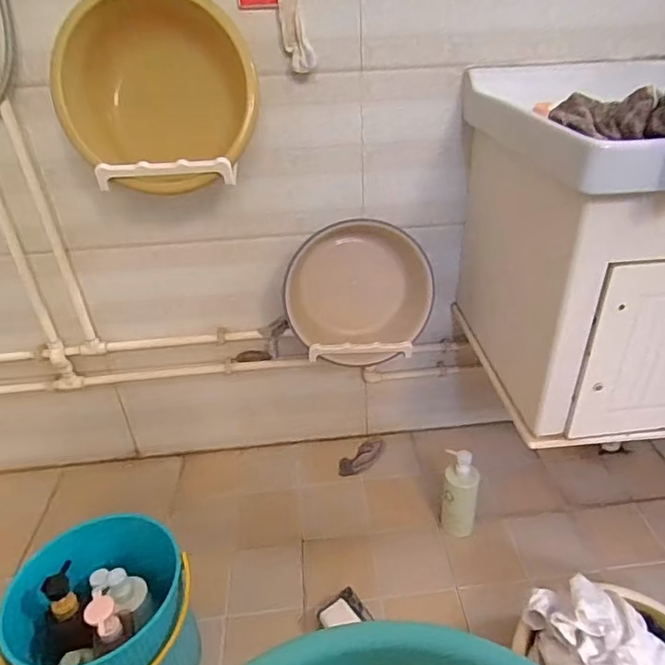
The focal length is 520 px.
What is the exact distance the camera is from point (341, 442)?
4.465 feet

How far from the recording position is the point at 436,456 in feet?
4.246

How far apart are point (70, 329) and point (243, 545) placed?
0.592 meters

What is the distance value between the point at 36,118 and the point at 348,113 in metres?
0.549

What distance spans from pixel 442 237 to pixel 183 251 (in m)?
0.545

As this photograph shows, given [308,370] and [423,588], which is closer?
[423,588]

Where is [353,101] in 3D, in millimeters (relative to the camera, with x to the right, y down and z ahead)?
(39, -425, 955)

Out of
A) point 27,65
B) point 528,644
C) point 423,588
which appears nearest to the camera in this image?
point 528,644

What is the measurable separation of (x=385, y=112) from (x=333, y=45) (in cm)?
14.8

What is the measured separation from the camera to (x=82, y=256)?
3.470ft

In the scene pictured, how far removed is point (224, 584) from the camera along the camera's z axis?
1.016 meters

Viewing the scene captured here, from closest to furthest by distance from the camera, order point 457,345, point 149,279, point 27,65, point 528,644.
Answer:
point 528,644, point 27,65, point 149,279, point 457,345

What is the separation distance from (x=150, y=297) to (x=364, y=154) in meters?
0.549

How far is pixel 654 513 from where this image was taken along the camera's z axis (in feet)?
3.657

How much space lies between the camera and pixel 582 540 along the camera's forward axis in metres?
1.078

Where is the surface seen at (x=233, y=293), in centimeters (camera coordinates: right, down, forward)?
(-22.2, -8.7, 116.5)

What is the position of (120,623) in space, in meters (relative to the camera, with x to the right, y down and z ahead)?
(-0.326, 0.447, 0.801)

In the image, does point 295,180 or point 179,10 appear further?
point 295,180

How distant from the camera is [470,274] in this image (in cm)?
107.8

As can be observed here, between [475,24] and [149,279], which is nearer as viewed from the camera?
[475,24]

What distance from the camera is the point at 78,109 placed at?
33.39 inches

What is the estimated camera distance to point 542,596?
31.65 inches

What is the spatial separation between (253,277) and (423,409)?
557 millimetres
